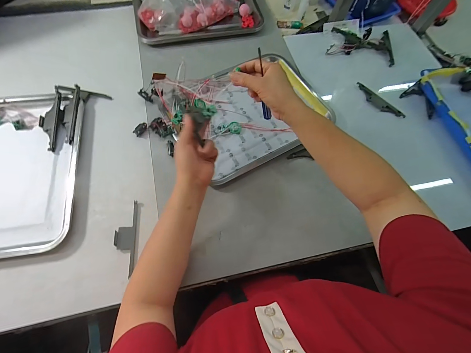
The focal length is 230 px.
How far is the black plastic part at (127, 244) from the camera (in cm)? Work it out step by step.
Opposite edges: (134, 200), (129, 277)
Real span ≈ 14.0 cm
Span in the image = sqrt((134 - 129)^2 + (277 - 200)^2) = 77 px
Distance = focal length * real span / span in the image = 230 * 14.0 / 77 = 41.8 cm
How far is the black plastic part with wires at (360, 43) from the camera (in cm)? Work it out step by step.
Opposite edges: (326, 50), (394, 62)
Real span ≈ 19.2 cm
Span in the image = sqrt((394 - 326)^2 + (62 - 50)^2) = 69 px
Distance = focal length * real span / span in the image = 230 * 19.2 / 69 = 64.0 cm
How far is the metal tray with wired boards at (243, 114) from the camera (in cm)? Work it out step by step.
Opposite edges: (173, 139), (298, 74)
Real span ≈ 32.0 cm
Span in the image = sqrt((298 - 173)^2 + (139 - 74)^2) = 141 px
Distance = focal length * real span / span in the image = 230 * 32.0 / 141 = 52.2 cm
